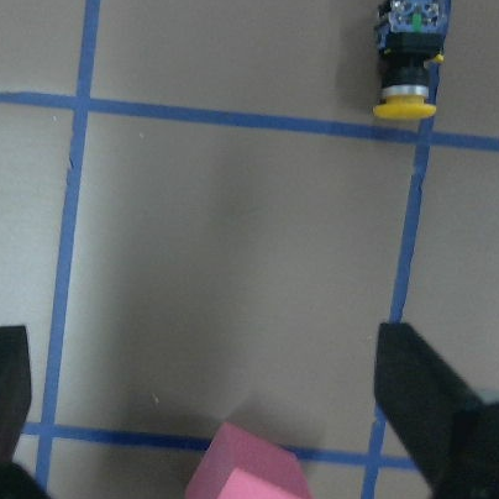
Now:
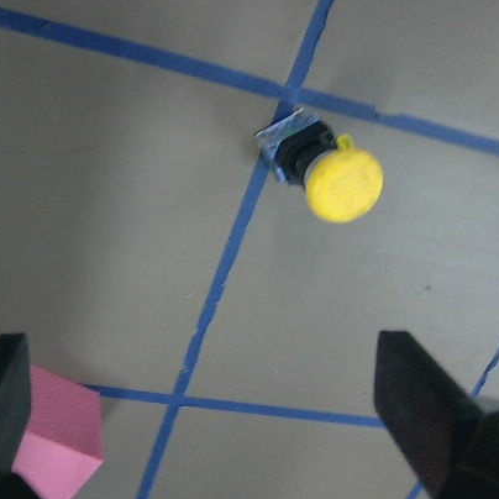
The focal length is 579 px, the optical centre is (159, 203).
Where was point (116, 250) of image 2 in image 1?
[298, 302]
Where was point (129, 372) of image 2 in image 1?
[323, 430]
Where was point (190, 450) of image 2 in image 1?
out of view
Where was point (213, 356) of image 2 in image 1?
hidden
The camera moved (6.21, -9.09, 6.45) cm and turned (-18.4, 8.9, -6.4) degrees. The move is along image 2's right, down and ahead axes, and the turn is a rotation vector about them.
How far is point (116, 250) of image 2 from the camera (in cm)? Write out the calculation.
Same point in image 1: (298, 302)
Lens distortion: small
With the camera's turn undone = (298, 302) rotated by (18.4, -8.9, 6.4) degrees = (203, 124)
Disparity in y = 124 - 250 = -126 px
Pixels from centre = 124 - 203 = -79 px
Depth = (focal length * move down - pixels from centre * move ahead) / disparity = (579 * (-9.09) - (-79) * 6.45) / (-126) = (-5263.11 - (-509.55)) / (-126) = -4753.56 / (-126) = 37.7 cm
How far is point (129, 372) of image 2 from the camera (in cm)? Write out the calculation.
Same point in image 1: (323, 430)
Lens distortion: small
With the camera's turn undone = (323, 430) rotated by (18.4, -8.9, 6.4) degrees = (207, 240)
Disparity in y = 240 - 372 = -132 px
Pixels from centre = 240 - 203 = 37 px
Depth = (focal length * move down - pixels from centre * move ahead) / disparity = (579 * (-9.09) - 37 * 6.45) / (-132) = (-5263.11 - 238.65) / (-132) = -5501.76 / (-132) = 41.7 cm
